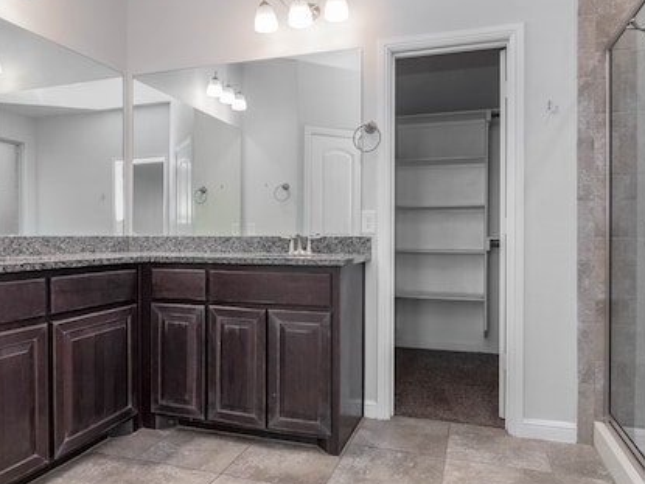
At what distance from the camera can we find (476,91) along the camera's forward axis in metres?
3.78

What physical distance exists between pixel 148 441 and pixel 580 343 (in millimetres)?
2182

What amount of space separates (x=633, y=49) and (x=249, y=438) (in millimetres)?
2460

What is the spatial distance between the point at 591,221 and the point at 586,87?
654mm

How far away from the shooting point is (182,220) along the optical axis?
2.93 metres

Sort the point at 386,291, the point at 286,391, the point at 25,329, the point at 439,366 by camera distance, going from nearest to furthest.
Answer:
the point at 25,329, the point at 286,391, the point at 386,291, the point at 439,366

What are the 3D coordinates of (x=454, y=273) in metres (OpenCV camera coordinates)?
(1.21, 0.28, 4.26)

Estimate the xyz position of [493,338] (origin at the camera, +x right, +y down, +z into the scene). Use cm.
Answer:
(154, 87, 418)

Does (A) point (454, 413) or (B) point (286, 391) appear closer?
(B) point (286, 391)

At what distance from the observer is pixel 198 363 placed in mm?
2272

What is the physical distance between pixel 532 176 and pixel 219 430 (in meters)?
2.04

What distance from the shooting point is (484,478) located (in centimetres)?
194

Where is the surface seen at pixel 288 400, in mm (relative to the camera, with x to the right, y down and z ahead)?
(-159, 735, 2148)

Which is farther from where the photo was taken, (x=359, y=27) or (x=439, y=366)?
(x=439, y=366)

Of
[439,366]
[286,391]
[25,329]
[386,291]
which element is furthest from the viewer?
[439,366]

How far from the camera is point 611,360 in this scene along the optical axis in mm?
2230

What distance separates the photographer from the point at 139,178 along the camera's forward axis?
300 centimetres

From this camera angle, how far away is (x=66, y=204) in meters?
2.65

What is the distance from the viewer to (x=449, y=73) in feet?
11.2

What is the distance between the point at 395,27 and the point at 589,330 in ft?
6.15

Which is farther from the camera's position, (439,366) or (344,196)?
(439,366)

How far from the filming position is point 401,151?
14.4ft

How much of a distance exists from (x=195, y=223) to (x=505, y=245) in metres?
1.83
